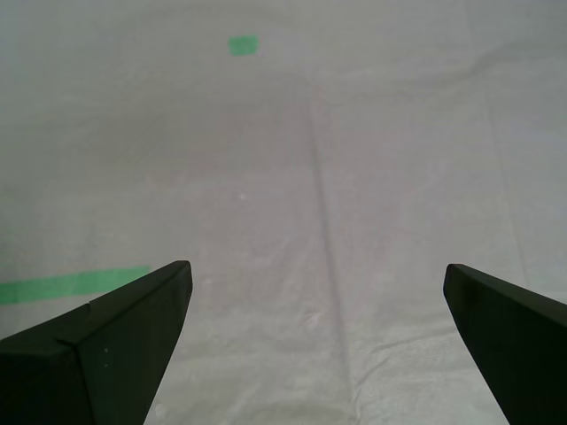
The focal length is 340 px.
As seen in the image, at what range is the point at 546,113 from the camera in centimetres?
32.7

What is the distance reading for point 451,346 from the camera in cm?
29.3

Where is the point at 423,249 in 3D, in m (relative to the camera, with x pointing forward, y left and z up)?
(0.306, -0.120, -0.032)

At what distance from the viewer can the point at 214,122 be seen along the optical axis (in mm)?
322

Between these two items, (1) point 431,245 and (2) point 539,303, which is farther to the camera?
(1) point 431,245

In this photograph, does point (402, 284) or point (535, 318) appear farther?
point (402, 284)

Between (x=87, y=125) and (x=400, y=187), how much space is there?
0.981 ft

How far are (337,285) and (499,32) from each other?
0.299 m

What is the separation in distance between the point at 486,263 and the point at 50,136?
417mm

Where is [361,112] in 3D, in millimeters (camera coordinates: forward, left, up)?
(325, -69, 97)

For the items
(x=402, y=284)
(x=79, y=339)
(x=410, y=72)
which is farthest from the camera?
(x=410, y=72)

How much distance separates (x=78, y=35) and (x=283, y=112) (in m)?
0.218

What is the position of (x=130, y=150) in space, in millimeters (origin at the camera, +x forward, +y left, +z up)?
(317, 148, 59)

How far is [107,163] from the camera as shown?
0.315m

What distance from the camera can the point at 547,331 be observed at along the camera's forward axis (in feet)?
0.228

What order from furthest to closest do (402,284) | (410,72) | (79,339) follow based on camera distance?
1. (410,72)
2. (402,284)
3. (79,339)

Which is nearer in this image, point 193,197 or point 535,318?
point 535,318

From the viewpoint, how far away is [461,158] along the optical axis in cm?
31.9

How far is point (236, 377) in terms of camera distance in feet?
0.944

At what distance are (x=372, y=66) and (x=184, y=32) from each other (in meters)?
0.188

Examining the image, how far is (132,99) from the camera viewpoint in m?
0.324

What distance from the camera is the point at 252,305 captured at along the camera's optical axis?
0.297 metres

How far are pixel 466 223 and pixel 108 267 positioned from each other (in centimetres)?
32.4
